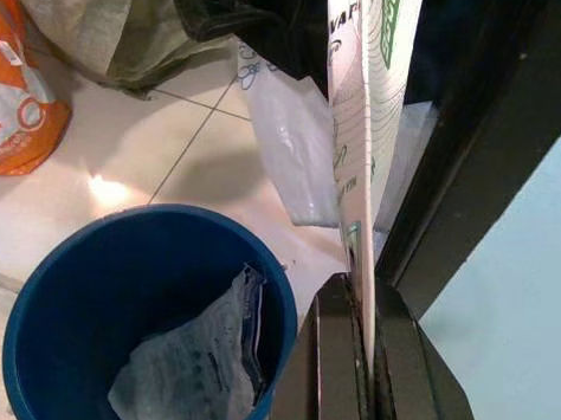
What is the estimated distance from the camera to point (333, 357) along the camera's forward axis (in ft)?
0.25

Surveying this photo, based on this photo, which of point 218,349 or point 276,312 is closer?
point 276,312

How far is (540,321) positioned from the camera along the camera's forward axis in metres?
0.24

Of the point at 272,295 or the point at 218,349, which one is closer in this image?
the point at 272,295

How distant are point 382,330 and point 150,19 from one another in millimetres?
1016

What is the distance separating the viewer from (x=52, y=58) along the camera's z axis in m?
1.14

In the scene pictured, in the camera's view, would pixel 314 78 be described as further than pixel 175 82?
No

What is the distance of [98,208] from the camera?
934mm

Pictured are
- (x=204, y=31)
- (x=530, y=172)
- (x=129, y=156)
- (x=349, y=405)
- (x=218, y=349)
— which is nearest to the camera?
(x=349, y=405)

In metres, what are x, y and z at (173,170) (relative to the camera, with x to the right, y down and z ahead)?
(-0.214, -0.078, 0.988)

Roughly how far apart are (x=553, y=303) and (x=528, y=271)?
0.03m

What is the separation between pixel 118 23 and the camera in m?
0.84

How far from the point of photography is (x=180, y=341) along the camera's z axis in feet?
2.40

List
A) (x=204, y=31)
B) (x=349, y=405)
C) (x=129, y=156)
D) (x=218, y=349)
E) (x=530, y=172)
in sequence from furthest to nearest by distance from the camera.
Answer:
1. (x=129, y=156)
2. (x=218, y=349)
3. (x=204, y=31)
4. (x=530, y=172)
5. (x=349, y=405)

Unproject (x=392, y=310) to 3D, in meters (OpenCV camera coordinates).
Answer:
(0.020, 0.018, 0.083)

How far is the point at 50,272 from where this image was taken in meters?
0.54

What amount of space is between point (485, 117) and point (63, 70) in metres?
1.16

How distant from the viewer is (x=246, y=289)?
59.5 cm

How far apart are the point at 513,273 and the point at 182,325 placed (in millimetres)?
602

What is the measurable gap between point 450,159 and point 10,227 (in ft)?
3.00

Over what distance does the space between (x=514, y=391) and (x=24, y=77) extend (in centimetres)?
88.4

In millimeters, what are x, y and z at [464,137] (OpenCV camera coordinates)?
(68, -27, 174)

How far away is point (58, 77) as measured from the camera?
3.678ft
